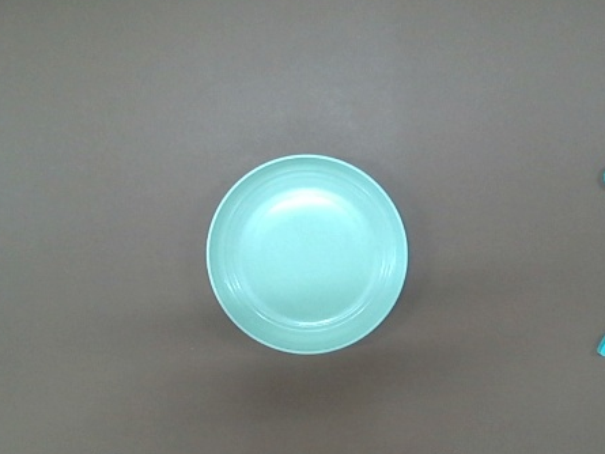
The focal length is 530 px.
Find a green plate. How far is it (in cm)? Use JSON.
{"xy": [309, 256], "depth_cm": 53.4}
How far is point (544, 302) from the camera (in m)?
0.549
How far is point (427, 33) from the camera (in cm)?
51.4
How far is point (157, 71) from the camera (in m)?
0.519
